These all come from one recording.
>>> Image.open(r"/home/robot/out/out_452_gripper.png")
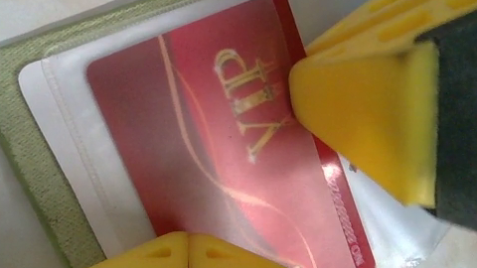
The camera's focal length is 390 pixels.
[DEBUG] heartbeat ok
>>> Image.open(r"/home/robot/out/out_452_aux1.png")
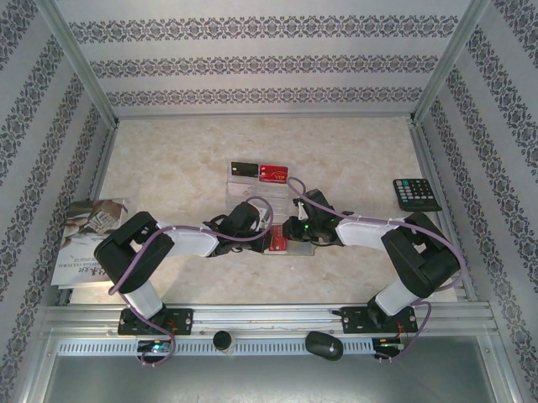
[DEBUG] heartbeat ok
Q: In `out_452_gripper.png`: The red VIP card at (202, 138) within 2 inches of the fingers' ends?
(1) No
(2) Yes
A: 2
